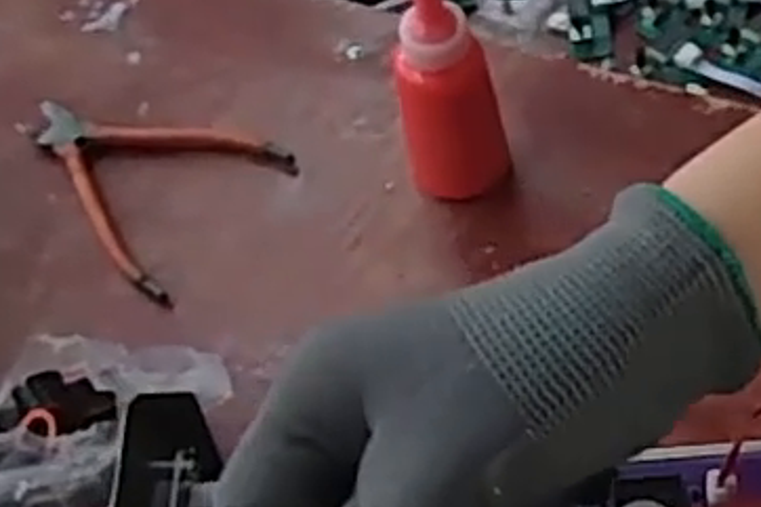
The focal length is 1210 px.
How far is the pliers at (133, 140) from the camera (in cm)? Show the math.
Edge pixels: (30, 134), (297, 172)
Actual span across the line of sight ≈ 14.0 cm
Span in pixels = sqrt((297 - 30)^2 + (172 - 134)^2) = 270 px
Depth = focal length * actual span / span in pixels = 1210 * 14.0 / 270 = 62.7 cm
